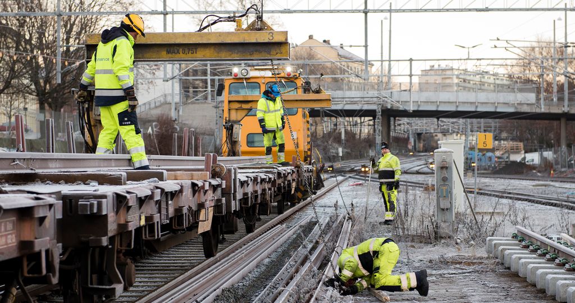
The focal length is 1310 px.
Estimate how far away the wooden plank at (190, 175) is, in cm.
1163.3
